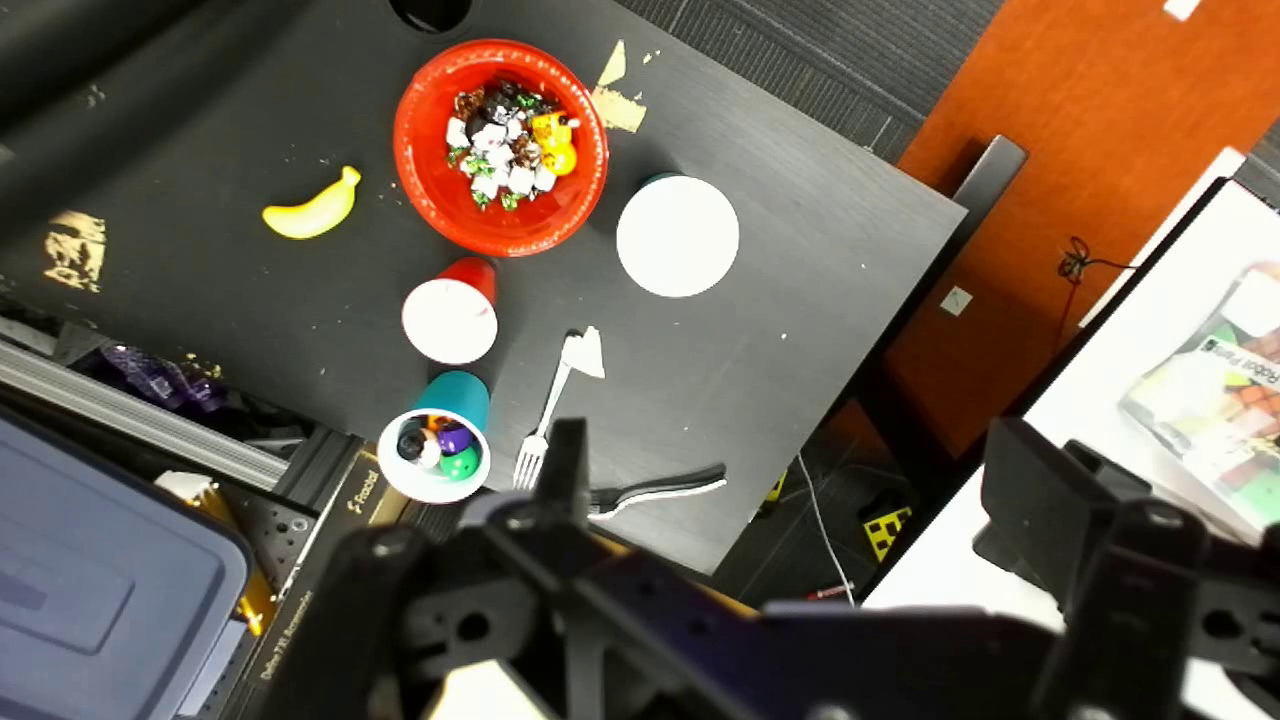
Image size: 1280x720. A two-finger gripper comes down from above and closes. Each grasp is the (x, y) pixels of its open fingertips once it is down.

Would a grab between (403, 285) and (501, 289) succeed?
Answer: Yes

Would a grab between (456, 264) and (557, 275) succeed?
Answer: No

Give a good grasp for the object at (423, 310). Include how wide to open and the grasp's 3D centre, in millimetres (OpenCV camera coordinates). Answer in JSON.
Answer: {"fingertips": [[410, 284], [503, 328]], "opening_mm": 90, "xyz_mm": [-168, -50, 659]}

